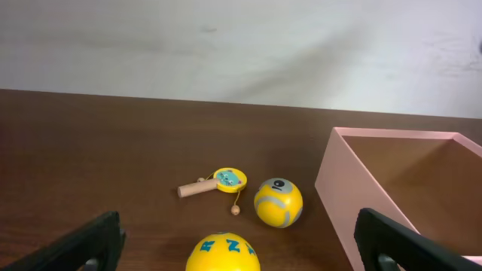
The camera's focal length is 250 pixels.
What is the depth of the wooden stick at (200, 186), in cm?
33.5
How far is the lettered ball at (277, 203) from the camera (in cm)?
28.1
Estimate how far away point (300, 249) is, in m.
0.279
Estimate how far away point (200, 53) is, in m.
0.554
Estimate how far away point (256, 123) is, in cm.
53.4
